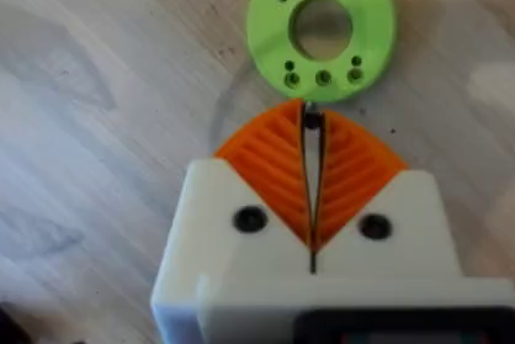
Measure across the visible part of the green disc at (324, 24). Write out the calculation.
Actual span: about 9.0 cm
Edge pixels: (247, 24), (394, 24)
Span in pixels = 394 - 247 = 147 px
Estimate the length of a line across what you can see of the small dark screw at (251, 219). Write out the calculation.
Actual span: about 1.1 cm
Edge pixels: (233, 219), (266, 219)
Span in pixels = 266 - 233 = 33 px
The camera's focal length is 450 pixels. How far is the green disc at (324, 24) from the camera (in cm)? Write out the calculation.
Depth = focal length * actual span / span in pixels = 450 * 9.0 / 147 = 27.6 cm
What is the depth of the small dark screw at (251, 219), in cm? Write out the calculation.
Depth = focal length * actual span / span in pixels = 450 * 1.1 / 33 = 15.0 cm
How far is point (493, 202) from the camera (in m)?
0.302
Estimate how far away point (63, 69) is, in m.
0.317
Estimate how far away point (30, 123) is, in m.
0.327
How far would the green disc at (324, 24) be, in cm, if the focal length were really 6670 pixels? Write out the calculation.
Depth = focal length * actual span / span in pixels = 6670 * 9.0 / 147 = 408.4 cm
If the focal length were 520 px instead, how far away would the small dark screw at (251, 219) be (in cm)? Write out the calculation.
Depth = focal length * actual span / span in pixels = 520 * 1.1 / 33 = 17.3 cm
